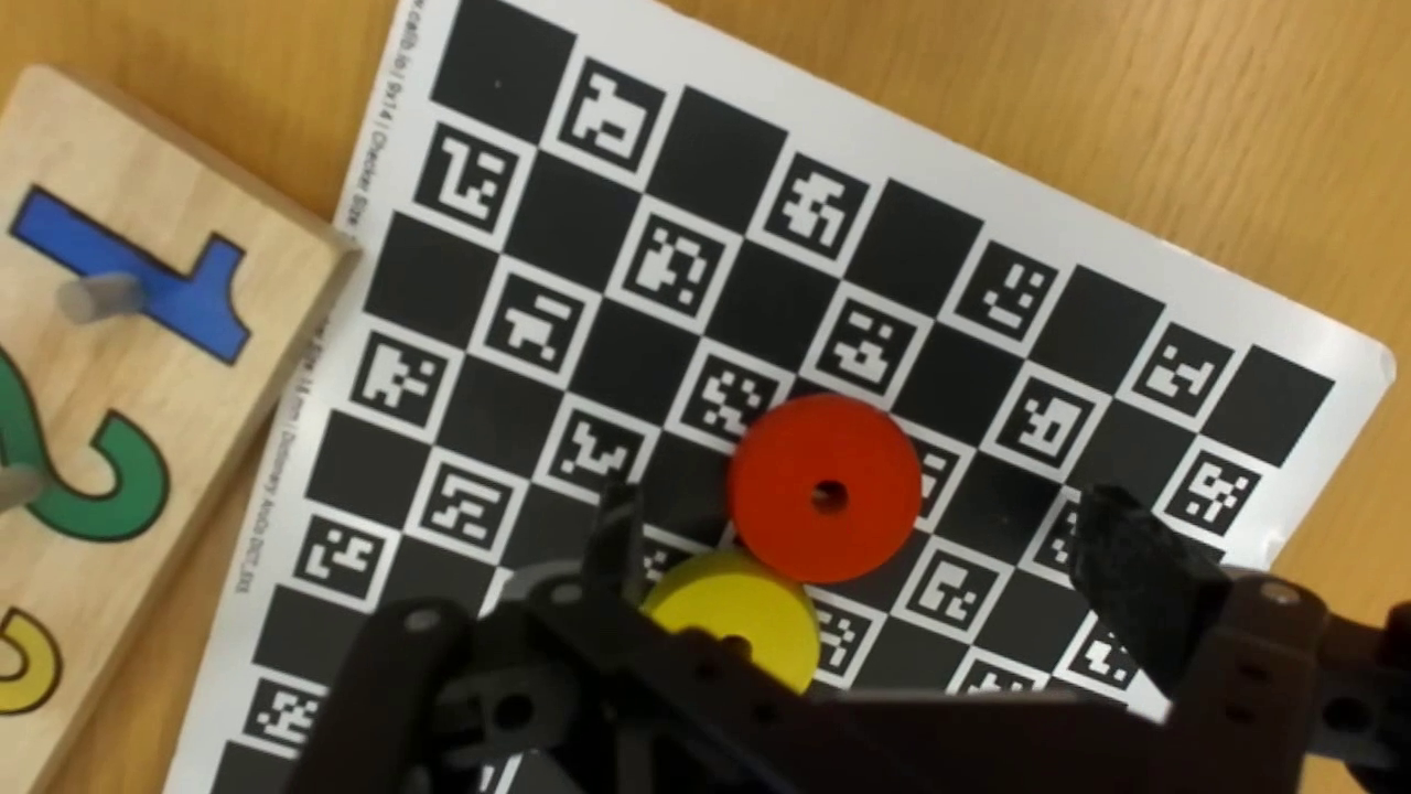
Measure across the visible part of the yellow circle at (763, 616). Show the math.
Physical size ≈ 3.4 cm
Opposite edges: (667, 571), (820, 644)
Size in pixels = √((820 − 667)² + (644 − 571)²) = 170 px
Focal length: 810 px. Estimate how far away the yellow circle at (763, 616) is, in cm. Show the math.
Depth = focal length × physical size ÷ size in pixels = 810 × 3.4 ÷ 170 = 16.2 cm
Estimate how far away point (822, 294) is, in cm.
15.1
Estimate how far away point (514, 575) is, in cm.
16.5
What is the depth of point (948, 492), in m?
0.164
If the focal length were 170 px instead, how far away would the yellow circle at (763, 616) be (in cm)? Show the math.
Depth = focal length × physical size ÷ size in pixels = 170 × 3.4 ÷ 170 = 3.4 cm
